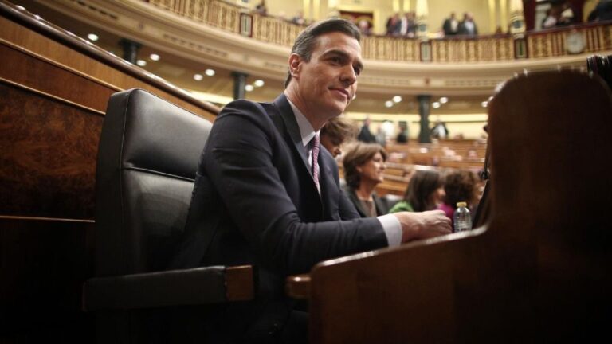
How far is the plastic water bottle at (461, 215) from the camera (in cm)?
164.9
